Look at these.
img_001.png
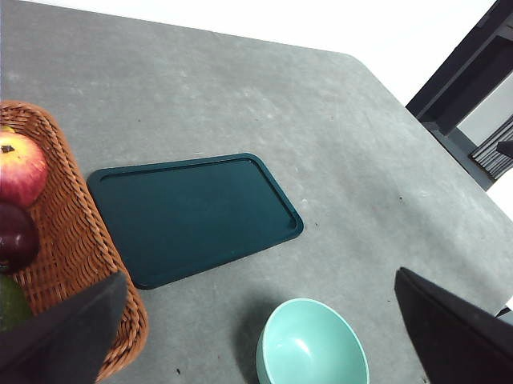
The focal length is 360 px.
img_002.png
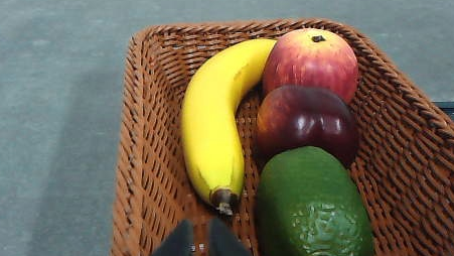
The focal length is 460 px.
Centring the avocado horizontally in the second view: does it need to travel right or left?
left

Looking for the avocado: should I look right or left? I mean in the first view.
left

